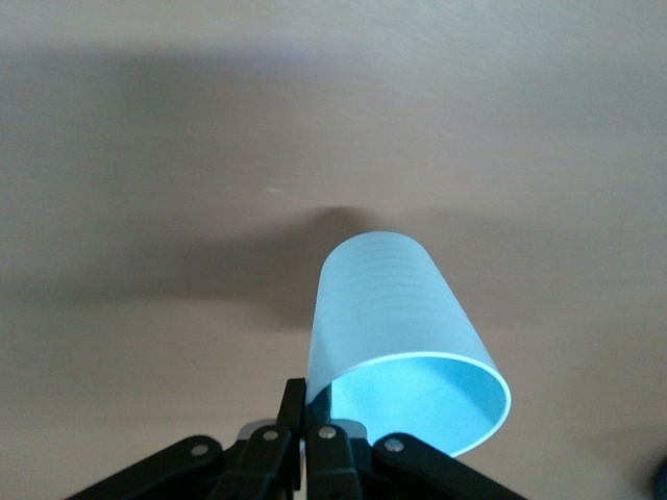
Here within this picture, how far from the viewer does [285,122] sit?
8.17 inches

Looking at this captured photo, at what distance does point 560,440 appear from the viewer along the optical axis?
346mm

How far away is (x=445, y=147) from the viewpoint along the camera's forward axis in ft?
0.716

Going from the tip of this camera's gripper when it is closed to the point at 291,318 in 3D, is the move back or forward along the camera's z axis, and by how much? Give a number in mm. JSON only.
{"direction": "forward", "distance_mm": 103}

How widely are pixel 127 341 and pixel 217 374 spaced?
6.4 cm

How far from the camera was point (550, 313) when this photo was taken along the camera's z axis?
0.278m

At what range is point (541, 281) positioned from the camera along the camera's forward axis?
10.42 inches

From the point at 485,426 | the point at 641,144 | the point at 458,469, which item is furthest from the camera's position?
the point at 641,144

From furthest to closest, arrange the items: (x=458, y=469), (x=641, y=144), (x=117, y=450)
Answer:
1. (x=117, y=450)
2. (x=641, y=144)
3. (x=458, y=469)

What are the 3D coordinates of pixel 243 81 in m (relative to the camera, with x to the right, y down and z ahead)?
(-0.046, -0.083, 0.197)

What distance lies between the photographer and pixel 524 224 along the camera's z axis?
0.243 m

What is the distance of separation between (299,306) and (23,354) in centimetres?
19.0

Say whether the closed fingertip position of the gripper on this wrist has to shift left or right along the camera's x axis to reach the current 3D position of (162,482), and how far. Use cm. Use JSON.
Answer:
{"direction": "left", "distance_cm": 3.1}

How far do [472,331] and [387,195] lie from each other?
0.099 metres

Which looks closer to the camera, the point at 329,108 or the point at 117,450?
the point at 329,108

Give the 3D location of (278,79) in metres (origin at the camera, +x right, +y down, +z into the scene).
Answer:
(-0.028, -0.085, 0.198)

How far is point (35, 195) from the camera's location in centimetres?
21.8

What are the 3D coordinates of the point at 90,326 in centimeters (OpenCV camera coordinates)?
(-16.1, 4.9, 26.1)

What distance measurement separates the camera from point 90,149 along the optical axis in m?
0.208

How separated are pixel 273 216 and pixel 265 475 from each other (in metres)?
0.159

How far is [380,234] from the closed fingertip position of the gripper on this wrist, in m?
0.087

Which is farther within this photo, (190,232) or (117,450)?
(117,450)

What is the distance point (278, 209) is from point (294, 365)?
0.390 feet

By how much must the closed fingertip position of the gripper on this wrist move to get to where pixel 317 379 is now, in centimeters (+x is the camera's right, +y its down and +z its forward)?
(0.4, -1.5, -2.2)

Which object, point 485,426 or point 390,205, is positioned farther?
point 390,205

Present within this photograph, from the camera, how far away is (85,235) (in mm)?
231

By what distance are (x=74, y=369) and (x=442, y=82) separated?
29.8 centimetres
